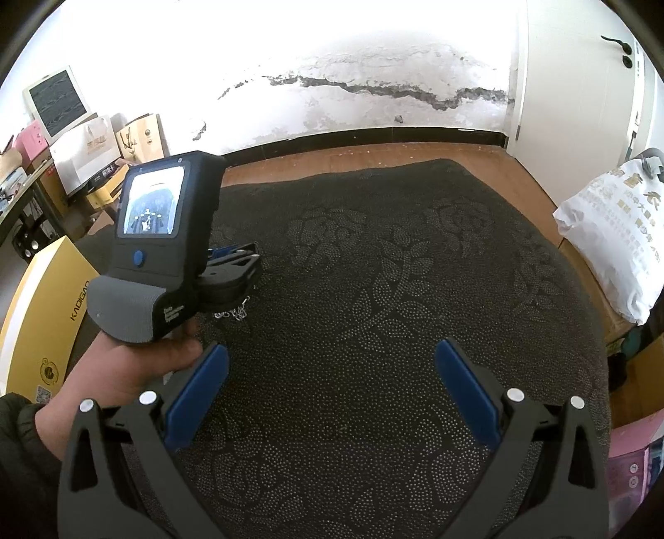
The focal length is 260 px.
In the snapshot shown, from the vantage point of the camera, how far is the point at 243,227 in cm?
31.5

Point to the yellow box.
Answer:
(46, 314)

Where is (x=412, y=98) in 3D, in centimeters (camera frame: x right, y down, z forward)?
(44.7, -98.4, 115.7)

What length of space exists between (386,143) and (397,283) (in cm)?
140.9

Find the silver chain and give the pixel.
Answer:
(234, 312)

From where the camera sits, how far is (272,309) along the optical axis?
0.760 feet

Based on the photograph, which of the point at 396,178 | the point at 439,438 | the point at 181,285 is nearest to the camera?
the point at 181,285

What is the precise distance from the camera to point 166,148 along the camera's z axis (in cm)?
127.8

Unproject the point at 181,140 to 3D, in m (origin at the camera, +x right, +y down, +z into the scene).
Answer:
(-0.986, -0.846, 1.269)

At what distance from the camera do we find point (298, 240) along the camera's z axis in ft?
0.935

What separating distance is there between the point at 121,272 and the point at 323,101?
1429 mm

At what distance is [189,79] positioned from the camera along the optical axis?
967 mm

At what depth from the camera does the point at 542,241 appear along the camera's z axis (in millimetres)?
238

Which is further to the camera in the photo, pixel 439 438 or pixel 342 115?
pixel 342 115

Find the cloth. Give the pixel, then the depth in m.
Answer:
[414,290], 0.224 m

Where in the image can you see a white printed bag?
[615,232]

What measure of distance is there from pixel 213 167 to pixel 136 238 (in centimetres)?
6.5

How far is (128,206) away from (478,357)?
282mm

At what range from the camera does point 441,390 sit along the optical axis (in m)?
0.164

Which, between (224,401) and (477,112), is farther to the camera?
(477,112)

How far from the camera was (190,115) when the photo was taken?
114.8 cm
